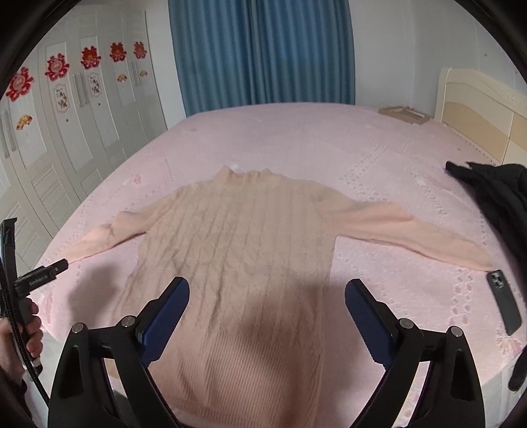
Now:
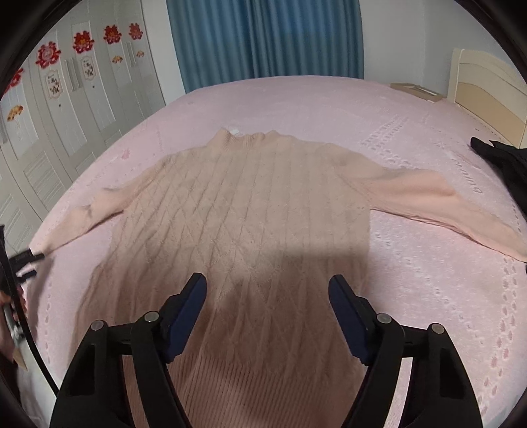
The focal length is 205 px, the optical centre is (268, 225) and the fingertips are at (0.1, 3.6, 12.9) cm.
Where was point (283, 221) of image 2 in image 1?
[271, 245]
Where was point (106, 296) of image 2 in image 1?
[140, 297]
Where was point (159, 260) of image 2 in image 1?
[184, 271]
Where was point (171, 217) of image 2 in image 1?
[189, 240]
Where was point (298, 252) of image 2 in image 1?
[280, 267]
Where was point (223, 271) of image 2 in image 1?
[231, 279]
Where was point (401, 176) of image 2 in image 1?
[365, 208]
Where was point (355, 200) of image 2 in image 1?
[325, 228]
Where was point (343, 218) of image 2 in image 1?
[314, 242]
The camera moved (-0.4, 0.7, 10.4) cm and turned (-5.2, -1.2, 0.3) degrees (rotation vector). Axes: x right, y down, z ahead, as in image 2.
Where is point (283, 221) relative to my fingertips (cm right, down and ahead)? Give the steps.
Match in image 1: (271, 245)
Lens distortion: small
Corrected for the turn = (271, 245) rotated by (5.2, 1.2, -0.3) degrees = (275, 226)
Shift in x = 275 - 283 = -8 px, too small to triangulate
Depth ≈ 23.5 cm
Right of the camera = (x - centre x) · depth / focal length = (283 - 268) · 23.5 / 205 = 1.7 cm
Down from the camera = (y - centre y) · depth / focal length = (221 - 225) · 23.5 / 205 = -0.5 cm
From the fingertips = (right, down, depth) - fingertips = (1.7, -0.5, 23.5) - (0.1, 3.6, 12.9) = (1.6, -4.1, 10.6) cm
Between the fingers? no
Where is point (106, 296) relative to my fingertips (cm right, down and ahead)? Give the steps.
Match in image 1: (140, 297)
Lens distortion: too large to triangulate
Depth ≈ 18.4 cm
Right of the camera ≈ -20.1 cm
Down from the camera ≈ 8.8 cm
From the fingertips = (right, down, depth) - fingertips = (-20.1, 8.8, 18.4) - (0.1, 3.6, 12.9) = (-20.2, 5.2, 5.5) cm
Between the fingers? no
